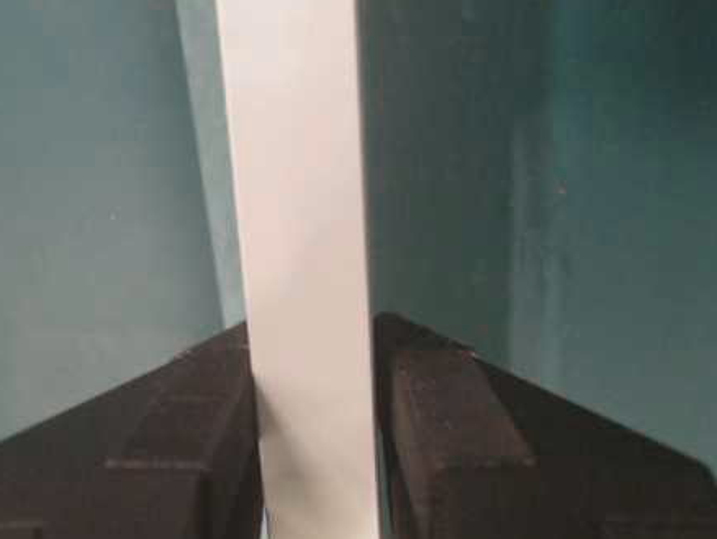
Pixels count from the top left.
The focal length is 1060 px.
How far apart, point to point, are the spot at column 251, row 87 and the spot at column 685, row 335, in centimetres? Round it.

12 cm

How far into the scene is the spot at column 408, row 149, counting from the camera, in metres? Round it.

0.19 m

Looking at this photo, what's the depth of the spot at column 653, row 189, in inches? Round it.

8 in

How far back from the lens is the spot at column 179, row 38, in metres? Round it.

0.18 m

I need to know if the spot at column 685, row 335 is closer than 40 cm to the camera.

Yes

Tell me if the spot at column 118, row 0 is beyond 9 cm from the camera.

Yes

